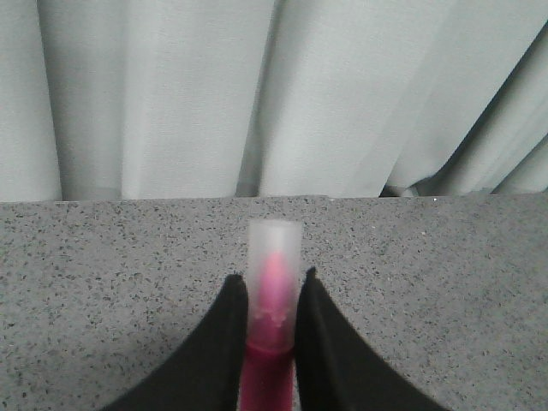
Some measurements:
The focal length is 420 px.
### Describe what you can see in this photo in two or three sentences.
A slim pink object with a pale, see-through-looking end is at the bottom of the view, between two dark gripper fingers. Below it is a grey speckled surface, and pale fabric with vertical folds hangs behind.

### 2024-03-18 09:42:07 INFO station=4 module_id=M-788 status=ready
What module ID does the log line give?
The module ID in the log line is M-788.

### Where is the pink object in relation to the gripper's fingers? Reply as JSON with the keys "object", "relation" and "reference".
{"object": "pink object", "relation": "between", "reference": "dark gripper fingers"}

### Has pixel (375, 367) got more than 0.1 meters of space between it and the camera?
no

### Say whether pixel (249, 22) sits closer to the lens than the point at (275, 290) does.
no

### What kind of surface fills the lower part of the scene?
A grey speckled surface

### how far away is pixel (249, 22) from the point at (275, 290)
about 0.191 meters

